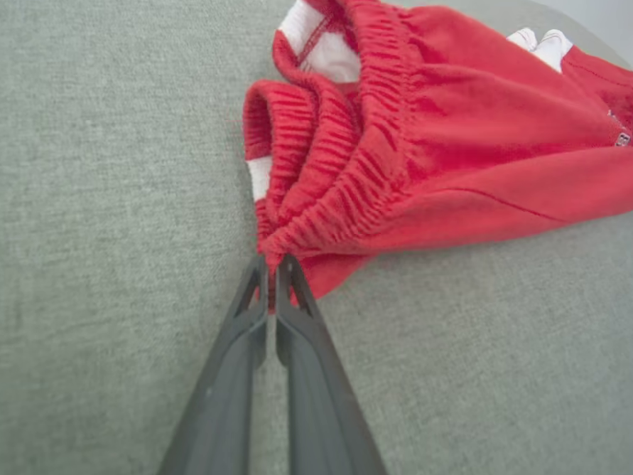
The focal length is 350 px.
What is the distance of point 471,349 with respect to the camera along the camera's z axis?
0.132 meters

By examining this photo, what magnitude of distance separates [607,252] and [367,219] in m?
0.153

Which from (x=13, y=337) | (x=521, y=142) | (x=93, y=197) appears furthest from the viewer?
(x=521, y=142)

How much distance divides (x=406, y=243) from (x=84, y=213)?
0.104 meters

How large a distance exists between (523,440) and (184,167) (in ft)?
0.487

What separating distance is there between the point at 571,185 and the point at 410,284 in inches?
4.03

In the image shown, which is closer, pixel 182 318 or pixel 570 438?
pixel 182 318

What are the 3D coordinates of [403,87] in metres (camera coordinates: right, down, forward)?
(0.031, -0.055, 0.132)

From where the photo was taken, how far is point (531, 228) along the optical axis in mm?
165

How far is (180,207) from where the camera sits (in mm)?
107

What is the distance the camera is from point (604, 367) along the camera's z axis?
160mm

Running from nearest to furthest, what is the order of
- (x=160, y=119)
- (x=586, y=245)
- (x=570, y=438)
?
(x=160, y=119) < (x=570, y=438) < (x=586, y=245)

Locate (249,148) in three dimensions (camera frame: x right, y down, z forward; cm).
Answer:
(-2.4, -3.2, 12.2)

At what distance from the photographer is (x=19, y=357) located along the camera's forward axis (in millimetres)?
76

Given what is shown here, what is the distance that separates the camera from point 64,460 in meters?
0.073

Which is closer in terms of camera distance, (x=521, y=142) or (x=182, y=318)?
(x=182, y=318)

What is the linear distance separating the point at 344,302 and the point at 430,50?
4.30 inches

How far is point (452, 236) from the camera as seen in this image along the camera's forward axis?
139 mm

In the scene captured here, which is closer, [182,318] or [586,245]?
[182,318]

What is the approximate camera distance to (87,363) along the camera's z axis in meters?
0.081

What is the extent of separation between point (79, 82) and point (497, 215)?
0.553 ft

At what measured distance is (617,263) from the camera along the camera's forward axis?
192mm

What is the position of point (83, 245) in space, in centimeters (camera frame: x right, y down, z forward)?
(-6.6, 0.2, 9.1)
